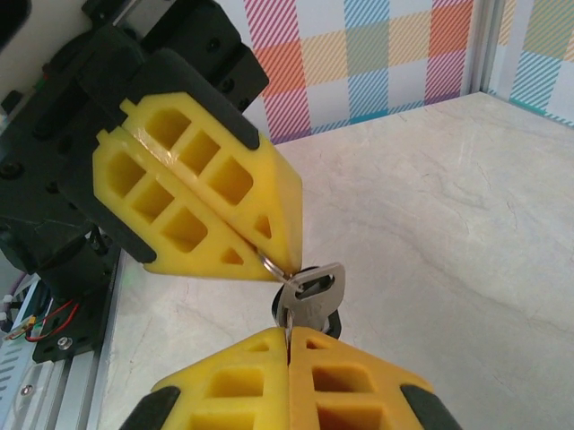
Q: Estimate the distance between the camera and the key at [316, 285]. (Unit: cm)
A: about 10.3 centimetres
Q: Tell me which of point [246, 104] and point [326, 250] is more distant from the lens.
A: point [326, 250]
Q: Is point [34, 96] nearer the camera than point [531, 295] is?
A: yes
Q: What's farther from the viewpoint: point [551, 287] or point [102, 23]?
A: point [551, 287]
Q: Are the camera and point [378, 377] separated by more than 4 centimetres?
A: yes
